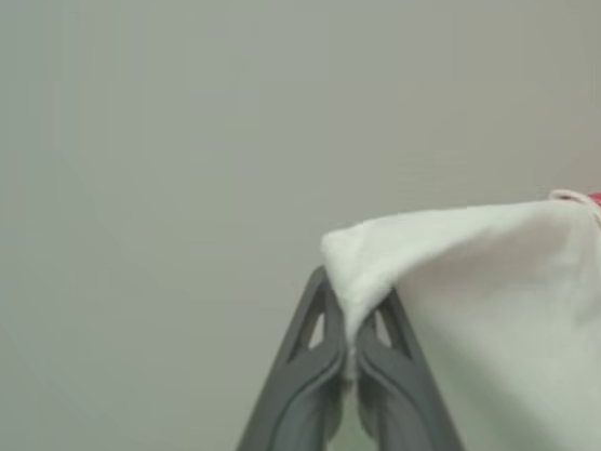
1. Give the 3D distance separating pixel column 370, row 132 and the smooth backdrop @ column 69, row 90.
0.19m
2. Let me know the depth of the smooth backdrop @ column 69, row 90.
0.33m
3. Depth to pixel column 315, row 5, please.
0.33m
4. What's the as-the-crow-flies distance from pixel column 89, row 342 to pixel column 345, row 143?
0.22m
5. How far is it from pixel column 315, row 5 over to pixel column 210, row 301?
0.20m
6. So is pixel column 89, row 342 further from the camera than 0.6m, would you say?
no
